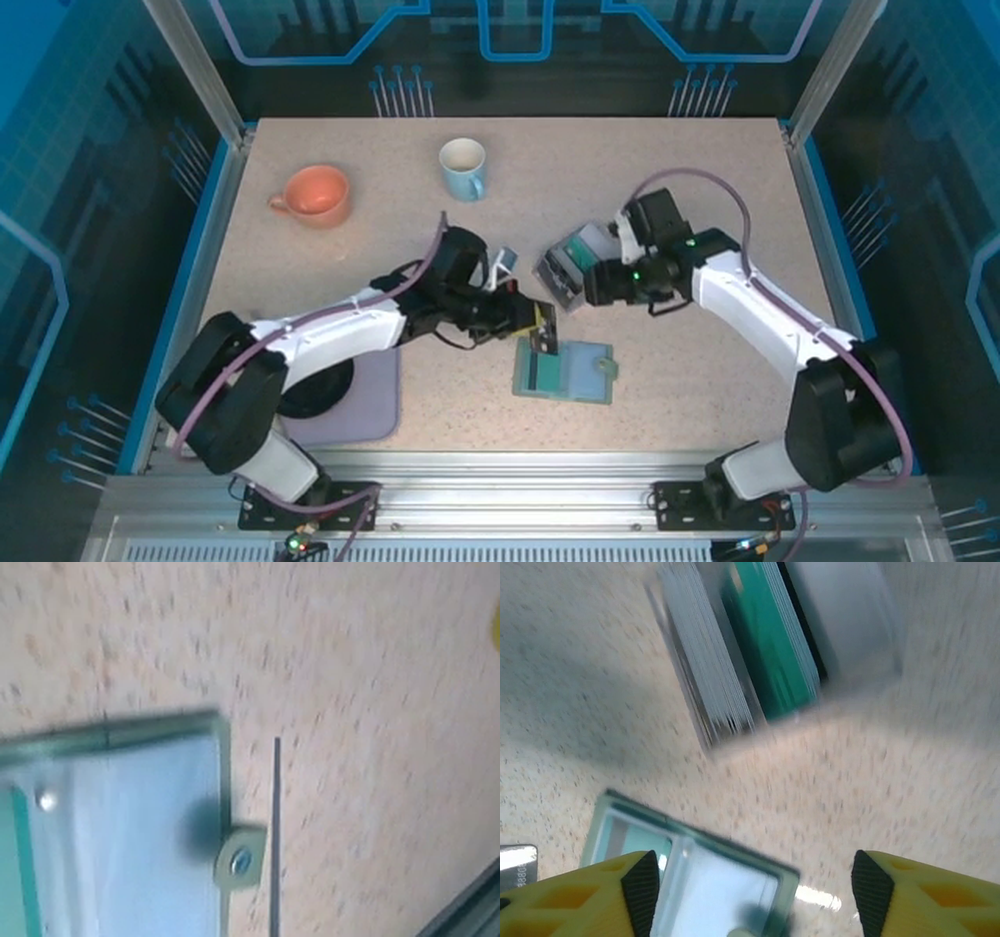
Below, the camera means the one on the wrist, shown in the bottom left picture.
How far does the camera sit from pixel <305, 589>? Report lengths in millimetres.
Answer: 285 mm
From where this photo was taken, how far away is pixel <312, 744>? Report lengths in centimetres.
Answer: 30.3 cm
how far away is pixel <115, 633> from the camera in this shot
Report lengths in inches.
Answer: 8.3 in
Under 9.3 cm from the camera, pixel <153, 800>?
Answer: no
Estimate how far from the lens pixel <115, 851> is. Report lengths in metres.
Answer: 0.207 m
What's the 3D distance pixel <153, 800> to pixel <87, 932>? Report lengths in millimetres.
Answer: 45 mm
